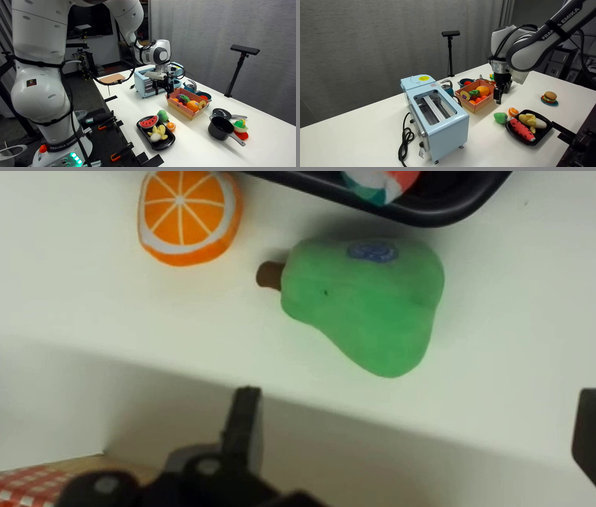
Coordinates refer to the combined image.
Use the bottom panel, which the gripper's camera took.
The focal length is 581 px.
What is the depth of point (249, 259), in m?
0.33
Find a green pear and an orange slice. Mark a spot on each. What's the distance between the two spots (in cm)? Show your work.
Green pear: pixel (372, 299), depth ≈ 26.7 cm
Orange slice: pixel (186, 213), depth ≈ 28.9 cm
Difference in the image plane ≈ 10.1 cm
Depth difference = 28.9 − 26.7 = 2.2 cm
Distance = √(difference in the image plane² + depth difference²) = √(10.1² + 2.2²) = 10.3 cm
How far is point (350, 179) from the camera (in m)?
0.26
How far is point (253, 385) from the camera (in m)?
0.34
